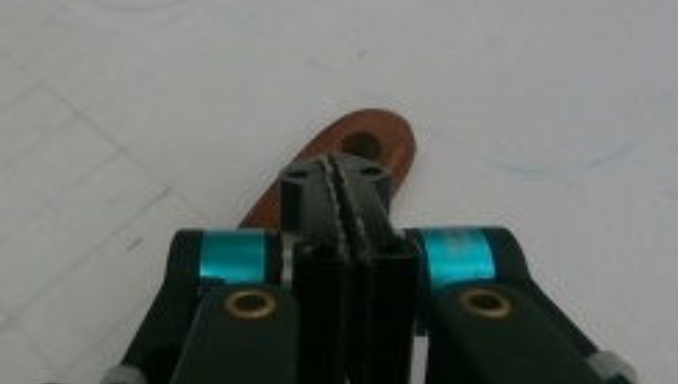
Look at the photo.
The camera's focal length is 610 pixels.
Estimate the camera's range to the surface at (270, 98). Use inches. roughly 6.7 in
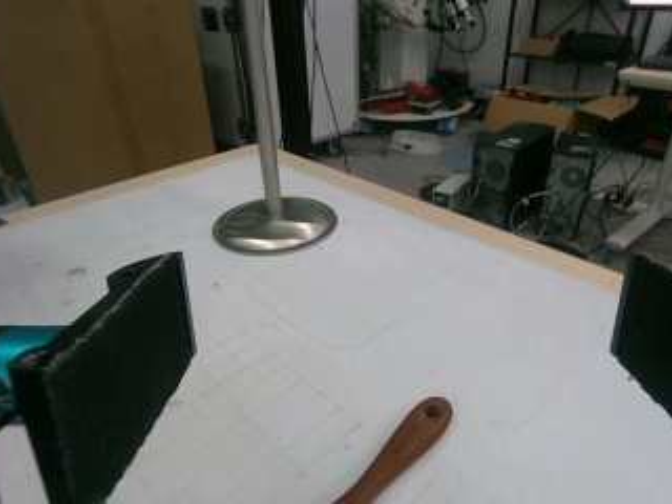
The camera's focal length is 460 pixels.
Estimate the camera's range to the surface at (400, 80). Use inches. roughly 123.2 in
